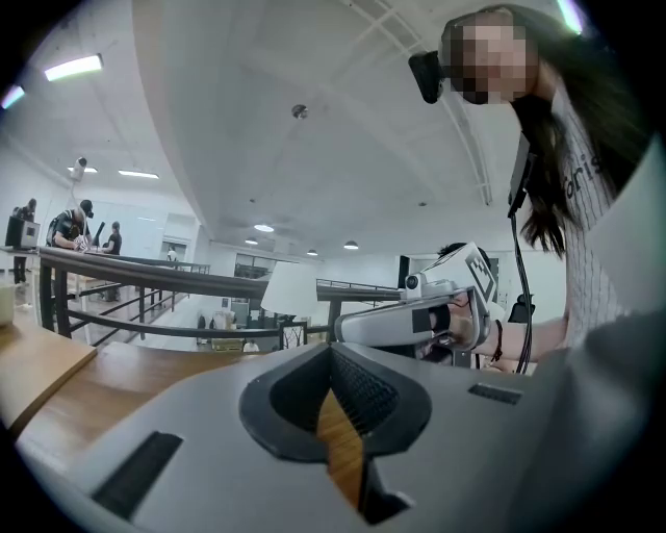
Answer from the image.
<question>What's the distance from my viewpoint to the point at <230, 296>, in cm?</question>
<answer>It's about 57.0 cm away.</answer>
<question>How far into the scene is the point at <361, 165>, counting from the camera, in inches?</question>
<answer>Roughly 103.8 in.</answer>
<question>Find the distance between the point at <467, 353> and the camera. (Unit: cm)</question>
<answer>It's about 11.4 cm away.</answer>
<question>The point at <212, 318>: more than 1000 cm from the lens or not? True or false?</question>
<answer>False</answer>
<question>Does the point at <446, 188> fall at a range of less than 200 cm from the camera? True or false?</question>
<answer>False</answer>
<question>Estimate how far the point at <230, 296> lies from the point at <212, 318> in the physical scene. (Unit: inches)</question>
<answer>Just about 249.5 in.</answer>
